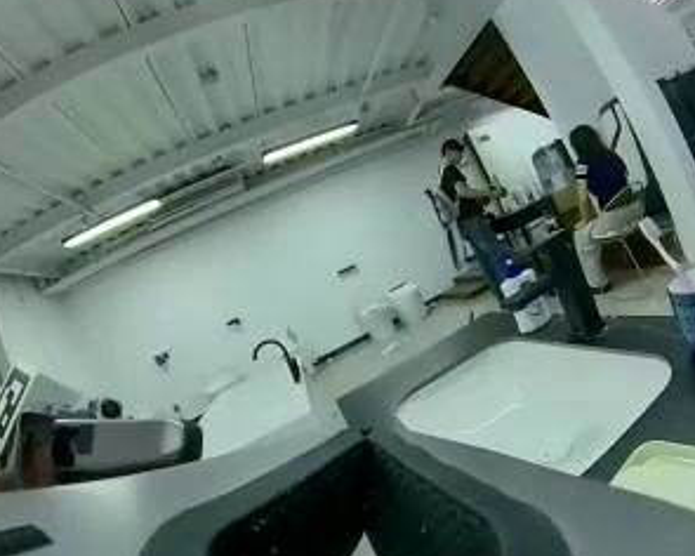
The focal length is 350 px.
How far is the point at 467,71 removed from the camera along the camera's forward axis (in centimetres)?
382.3

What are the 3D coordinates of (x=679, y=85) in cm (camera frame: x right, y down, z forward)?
(279.5, -159.1, 205.0)

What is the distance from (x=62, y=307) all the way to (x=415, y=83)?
568.9 centimetres

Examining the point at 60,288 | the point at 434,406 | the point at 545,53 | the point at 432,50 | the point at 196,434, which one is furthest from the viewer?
the point at 60,288

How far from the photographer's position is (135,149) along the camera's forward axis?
9.756 ft

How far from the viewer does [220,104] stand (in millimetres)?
2954

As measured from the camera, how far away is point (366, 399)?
78.1cm

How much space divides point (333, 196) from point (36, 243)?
3.915m

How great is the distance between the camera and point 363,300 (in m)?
5.083

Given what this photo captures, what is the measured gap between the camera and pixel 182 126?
2.994 meters

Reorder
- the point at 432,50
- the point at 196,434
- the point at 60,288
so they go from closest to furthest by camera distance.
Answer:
the point at 196,434, the point at 432,50, the point at 60,288

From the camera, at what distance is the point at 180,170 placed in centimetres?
344.4

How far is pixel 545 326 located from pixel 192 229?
4925 mm

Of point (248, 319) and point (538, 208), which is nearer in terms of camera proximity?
point (538, 208)

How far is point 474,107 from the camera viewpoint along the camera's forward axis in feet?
16.582

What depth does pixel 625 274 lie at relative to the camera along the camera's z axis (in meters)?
2.390

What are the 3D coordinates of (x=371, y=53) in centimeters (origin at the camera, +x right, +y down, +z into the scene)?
(21.4, -221.5, 312.5)

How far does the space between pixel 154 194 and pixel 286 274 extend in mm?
2007

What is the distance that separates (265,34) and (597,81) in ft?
8.697

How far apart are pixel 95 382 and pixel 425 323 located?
4700mm

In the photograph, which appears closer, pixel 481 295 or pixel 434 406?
pixel 434 406

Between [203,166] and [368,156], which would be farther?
[368,156]

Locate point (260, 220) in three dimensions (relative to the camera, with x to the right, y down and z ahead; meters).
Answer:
(-1.228, -0.804, 4.900)
